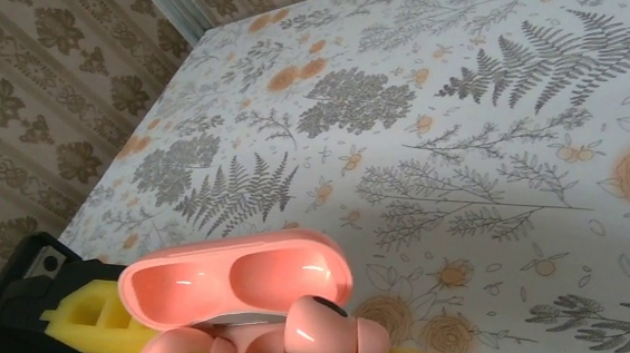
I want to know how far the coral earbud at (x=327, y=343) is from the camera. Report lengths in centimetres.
The coral earbud at (x=327, y=343) sits about 8.5cm away.

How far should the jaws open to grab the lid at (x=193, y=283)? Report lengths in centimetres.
I'd put it at 1.9cm.

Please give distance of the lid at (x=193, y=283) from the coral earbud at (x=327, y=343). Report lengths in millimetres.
Straight line: 42mm.

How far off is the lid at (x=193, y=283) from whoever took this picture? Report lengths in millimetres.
About 112mm.

